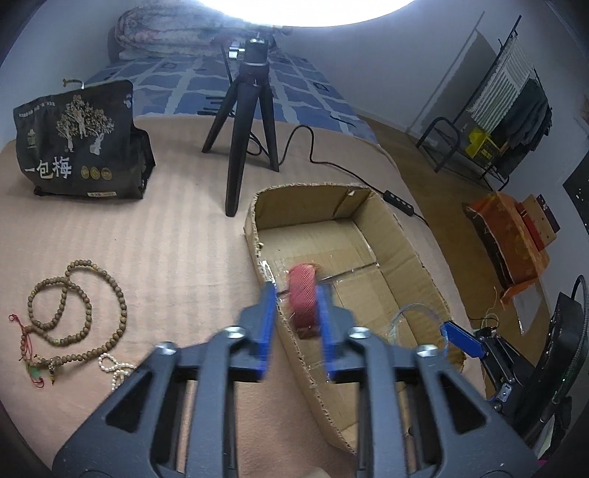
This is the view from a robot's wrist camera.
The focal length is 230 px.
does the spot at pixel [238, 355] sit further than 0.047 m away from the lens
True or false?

true

